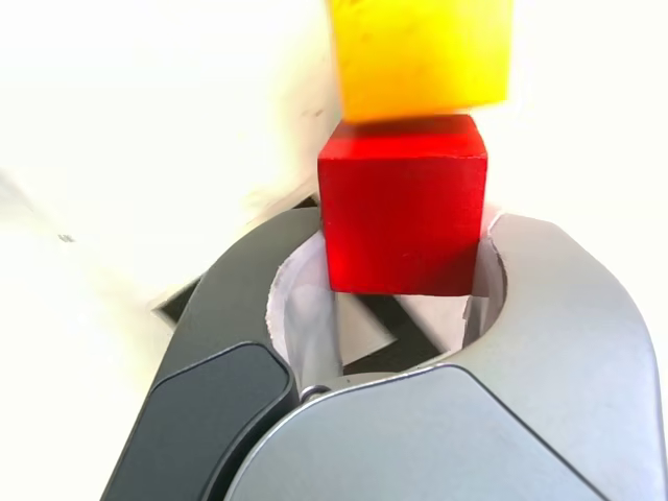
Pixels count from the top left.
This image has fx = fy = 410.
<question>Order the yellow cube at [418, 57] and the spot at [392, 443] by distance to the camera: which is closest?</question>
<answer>The spot at [392, 443] sits closer.</answer>
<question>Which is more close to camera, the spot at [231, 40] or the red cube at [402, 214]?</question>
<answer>The red cube at [402, 214] is nearer the lens.</answer>
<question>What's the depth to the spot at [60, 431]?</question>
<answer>It's about 27.4 centimetres away.</answer>
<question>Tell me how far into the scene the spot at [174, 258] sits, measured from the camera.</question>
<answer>Its depth is about 18.5 centimetres.</answer>
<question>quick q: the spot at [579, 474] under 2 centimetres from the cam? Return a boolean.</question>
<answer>false</answer>
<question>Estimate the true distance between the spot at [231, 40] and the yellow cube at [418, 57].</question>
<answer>roughly 7.4 centimetres</answer>
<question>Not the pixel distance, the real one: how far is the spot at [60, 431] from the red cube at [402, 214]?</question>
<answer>approx 30.0 centimetres</answer>
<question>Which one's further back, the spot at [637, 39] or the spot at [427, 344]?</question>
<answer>That's the spot at [427, 344].</answer>
